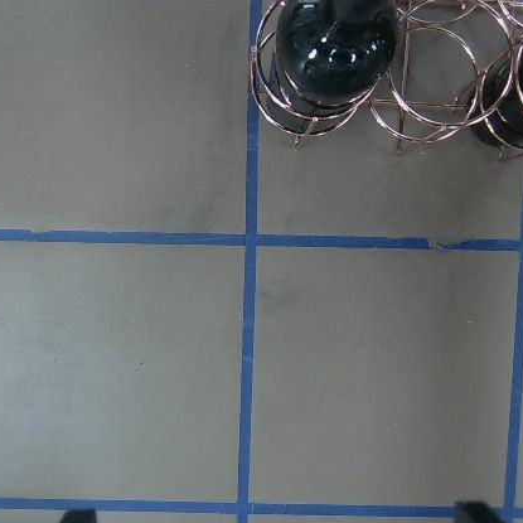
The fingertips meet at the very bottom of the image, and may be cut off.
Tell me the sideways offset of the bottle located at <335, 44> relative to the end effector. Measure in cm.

right 4.6 centimetres

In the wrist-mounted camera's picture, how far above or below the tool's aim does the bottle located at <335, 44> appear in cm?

up 18.3 centimetres

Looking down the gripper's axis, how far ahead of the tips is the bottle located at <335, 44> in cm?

17.2 centimetres

